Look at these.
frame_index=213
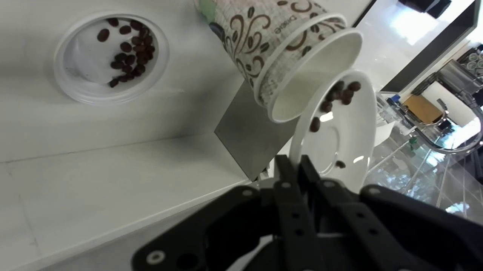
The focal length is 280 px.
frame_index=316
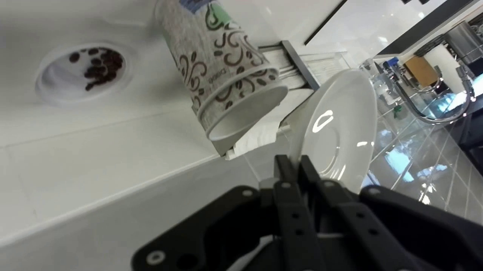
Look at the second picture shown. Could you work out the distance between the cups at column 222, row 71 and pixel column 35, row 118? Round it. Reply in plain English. The 3D distance between the cups at column 222, row 71 and pixel column 35, row 118 comes to 0.23 m.
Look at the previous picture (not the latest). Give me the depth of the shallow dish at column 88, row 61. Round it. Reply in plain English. The range from the camera to the shallow dish at column 88, row 61 is 0.23 m.
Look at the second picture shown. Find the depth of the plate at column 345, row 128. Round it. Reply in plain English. The estimated depth of the plate at column 345, row 128 from the camera is 0.21 m.
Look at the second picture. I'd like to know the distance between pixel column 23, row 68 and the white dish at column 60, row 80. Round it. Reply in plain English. The vector from pixel column 23, row 68 to the white dish at column 60, row 80 has a length of 0.03 m.
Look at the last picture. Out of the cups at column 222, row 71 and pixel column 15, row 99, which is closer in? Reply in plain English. Out of the cups at column 222, row 71 and pixel column 15, row 99, closest to the camera is the cups at column 222, row 71.
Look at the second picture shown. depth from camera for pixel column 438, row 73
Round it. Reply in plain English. Pixel column 438, row 73 is at a depth of 1.37 m.
